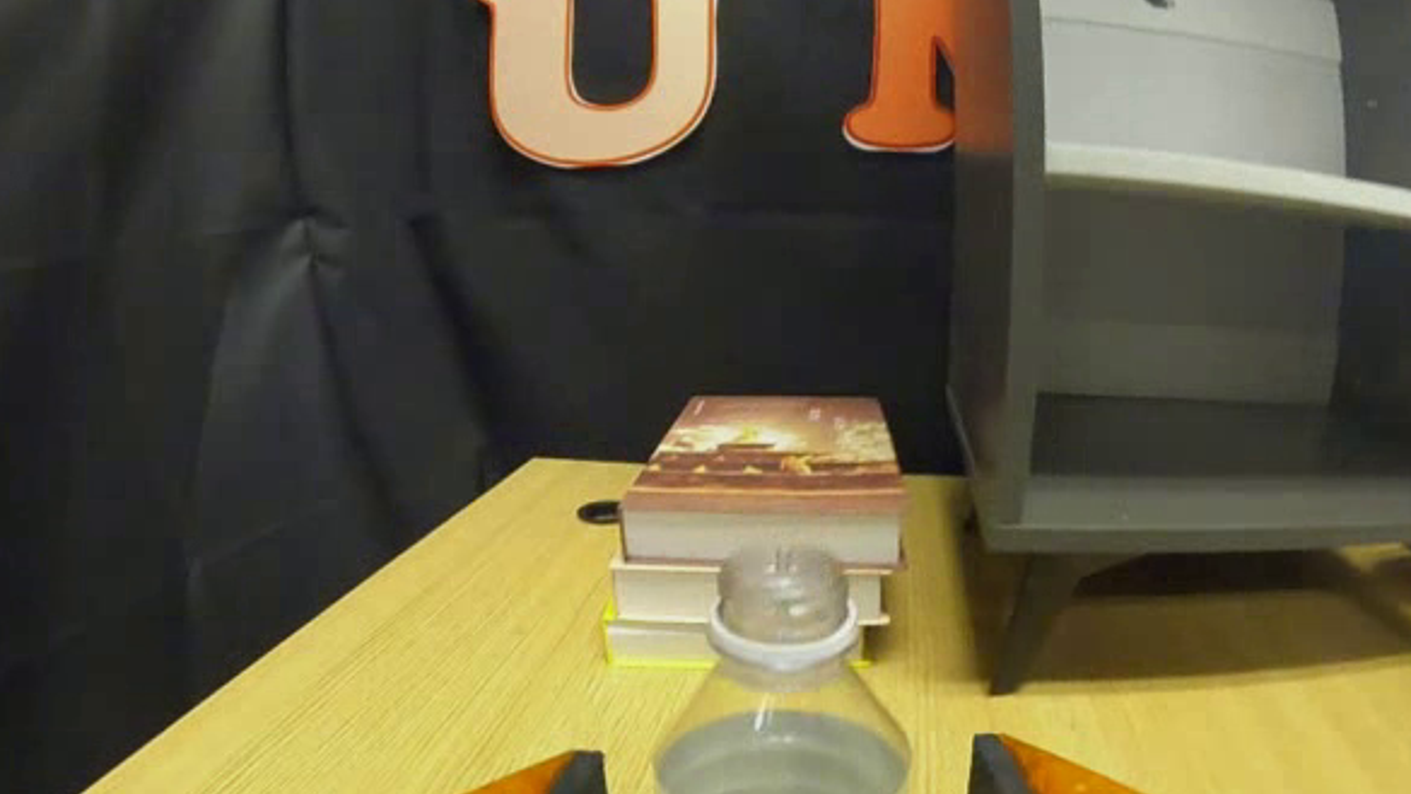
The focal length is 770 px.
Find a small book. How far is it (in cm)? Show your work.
Pixel: (775, 466)
Edge pixels: (634, 475), (904, 486)
Span in pixels = sqrt((904 - 634)^2 + (486 - 475)^2) = 270 px
Physical span: about 16.9 cm
Distance = focal length * physical span / span in pixels = 770 * 16.9 / 270 = 48.2 cm
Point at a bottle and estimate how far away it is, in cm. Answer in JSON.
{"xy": [787, 749], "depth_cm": 15.6}
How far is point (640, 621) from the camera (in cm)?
45.3
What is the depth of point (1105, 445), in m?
0.470
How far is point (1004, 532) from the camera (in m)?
0.362
